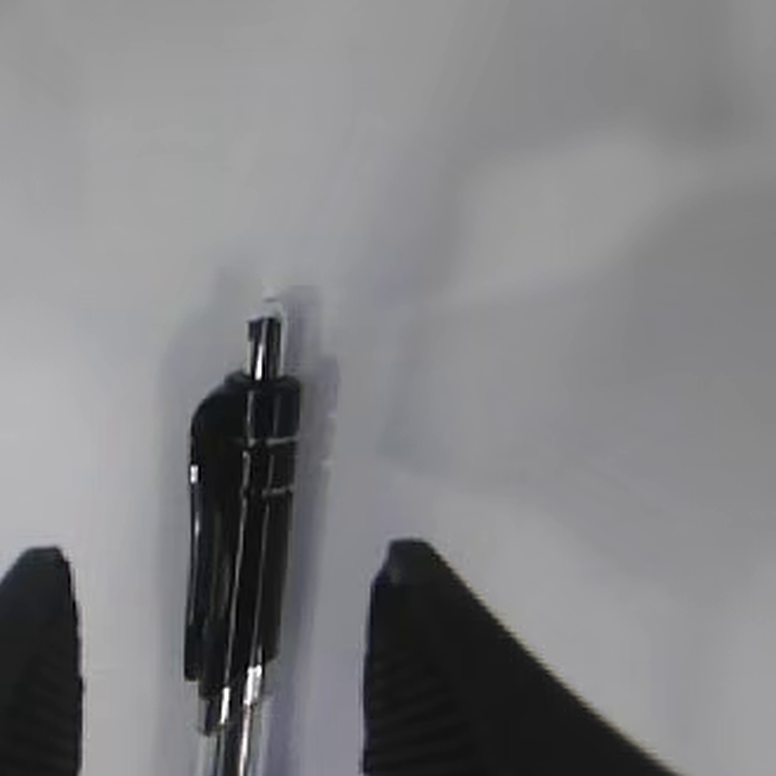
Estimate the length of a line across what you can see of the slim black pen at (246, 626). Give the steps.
Physical size: about 1.5 cm
Edges: (185, 623), (282, 629)
Size in the image = sqrt((282 - 185)^2 + (629 - 623)^2) = 97 px
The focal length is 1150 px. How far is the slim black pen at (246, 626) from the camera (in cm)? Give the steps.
Distance from the camera = focal length * physical size / size in the image = 1150 * 1.5 / 97 = 17.8 cm
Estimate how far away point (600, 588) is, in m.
0.178
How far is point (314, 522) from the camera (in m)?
0.179
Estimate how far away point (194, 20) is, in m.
0.168
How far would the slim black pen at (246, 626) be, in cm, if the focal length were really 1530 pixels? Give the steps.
Distance from the camera = focal length * physical size / size in the image = 1530 * 1.5 / 97 = 23.7 cm
